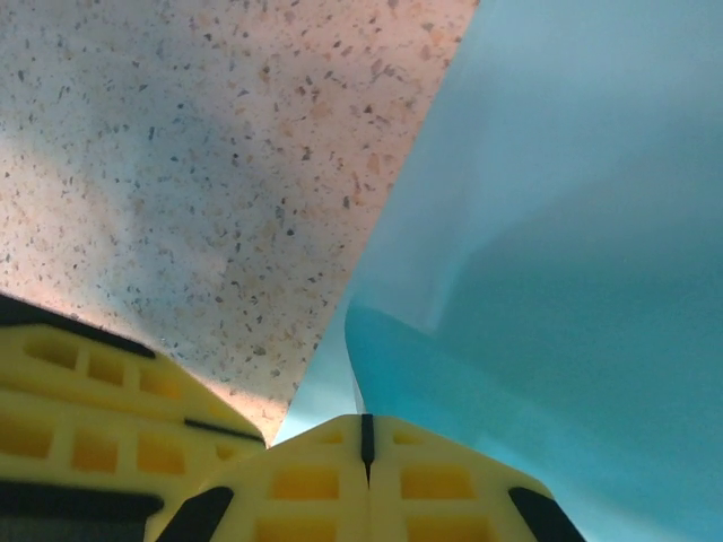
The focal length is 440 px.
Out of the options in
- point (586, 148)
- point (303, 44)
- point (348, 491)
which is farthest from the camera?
point (303, 44)

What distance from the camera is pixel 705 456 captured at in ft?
0.282

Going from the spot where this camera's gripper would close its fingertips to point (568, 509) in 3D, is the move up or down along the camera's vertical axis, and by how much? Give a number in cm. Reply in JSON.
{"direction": "down", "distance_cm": 1.9}

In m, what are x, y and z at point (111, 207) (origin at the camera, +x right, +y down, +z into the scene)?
(-0.088, -0.024, 0.153)

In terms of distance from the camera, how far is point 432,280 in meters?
0.106

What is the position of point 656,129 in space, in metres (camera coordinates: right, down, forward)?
(0.055, -0.027, 0.082)

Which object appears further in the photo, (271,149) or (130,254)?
(130,254)

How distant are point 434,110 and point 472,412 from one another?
72mm

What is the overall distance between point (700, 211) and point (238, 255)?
4.37 inches

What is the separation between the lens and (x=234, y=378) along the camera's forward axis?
0.138 metres

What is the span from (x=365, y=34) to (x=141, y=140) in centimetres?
8.3

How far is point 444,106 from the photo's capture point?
0.099 m

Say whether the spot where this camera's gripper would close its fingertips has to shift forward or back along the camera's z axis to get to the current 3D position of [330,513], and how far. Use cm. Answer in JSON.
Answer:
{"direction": "back", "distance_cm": 3.6}

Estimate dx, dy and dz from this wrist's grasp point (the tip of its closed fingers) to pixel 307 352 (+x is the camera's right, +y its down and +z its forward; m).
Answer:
(-0.017, -0.013, 0.032)

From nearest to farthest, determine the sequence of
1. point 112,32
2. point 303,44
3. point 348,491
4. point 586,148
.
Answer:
point 348,491 → point 586,148 → point 303,44 → point 112,32

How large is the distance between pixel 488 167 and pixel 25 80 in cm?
17.6

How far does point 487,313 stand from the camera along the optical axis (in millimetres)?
101

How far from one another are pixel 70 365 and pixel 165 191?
6.5 centimetres

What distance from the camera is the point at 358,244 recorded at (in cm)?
11.3

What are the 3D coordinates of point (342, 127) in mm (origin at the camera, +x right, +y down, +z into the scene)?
(-5, -37, 110)

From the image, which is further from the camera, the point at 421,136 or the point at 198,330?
the point at 198,330

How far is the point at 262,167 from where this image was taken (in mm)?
123

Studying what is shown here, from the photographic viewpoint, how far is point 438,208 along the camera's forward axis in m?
0.103

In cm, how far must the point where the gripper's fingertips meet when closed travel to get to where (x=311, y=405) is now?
3.8

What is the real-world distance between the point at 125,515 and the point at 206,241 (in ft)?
0.277

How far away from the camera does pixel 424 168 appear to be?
0.103 meters
